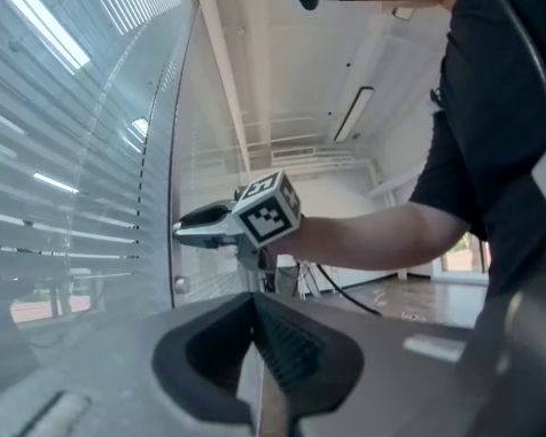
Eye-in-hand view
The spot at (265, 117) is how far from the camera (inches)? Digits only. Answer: 107.5
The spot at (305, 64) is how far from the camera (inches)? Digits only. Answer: 73.6
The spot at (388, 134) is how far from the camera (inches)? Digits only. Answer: 120.0
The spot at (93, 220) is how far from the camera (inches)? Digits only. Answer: 5.2
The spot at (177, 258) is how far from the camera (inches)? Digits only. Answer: 10.3
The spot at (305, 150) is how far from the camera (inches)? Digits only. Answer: 136.4
